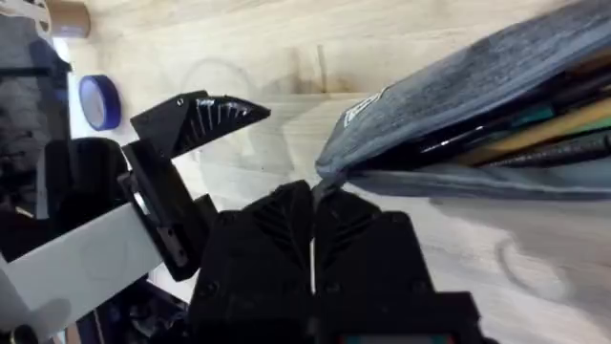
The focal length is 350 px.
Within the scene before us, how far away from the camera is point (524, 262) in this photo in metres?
0.270

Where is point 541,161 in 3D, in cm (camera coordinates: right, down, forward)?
(14.8, -0.4, 22.2)

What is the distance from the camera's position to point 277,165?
1.330 ft

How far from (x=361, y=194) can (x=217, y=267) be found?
0.757ft

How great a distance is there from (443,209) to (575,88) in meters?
0.130

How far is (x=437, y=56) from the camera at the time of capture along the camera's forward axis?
0.893ft

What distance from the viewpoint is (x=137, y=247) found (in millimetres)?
273

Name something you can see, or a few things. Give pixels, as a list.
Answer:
- bag [458,105]

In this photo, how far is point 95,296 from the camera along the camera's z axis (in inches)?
9.70

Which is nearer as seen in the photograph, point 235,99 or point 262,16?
point 235,99

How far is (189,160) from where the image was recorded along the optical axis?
0.509m

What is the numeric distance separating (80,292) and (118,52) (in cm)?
44.0

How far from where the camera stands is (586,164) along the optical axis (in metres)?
0.216

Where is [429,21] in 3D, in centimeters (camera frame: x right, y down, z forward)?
(9.2, -11.2, 26.9)

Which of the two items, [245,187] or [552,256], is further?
[245,187]

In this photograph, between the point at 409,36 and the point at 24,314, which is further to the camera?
the point at 409,36

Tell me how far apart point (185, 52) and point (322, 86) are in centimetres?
21.9

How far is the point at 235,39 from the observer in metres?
0.397
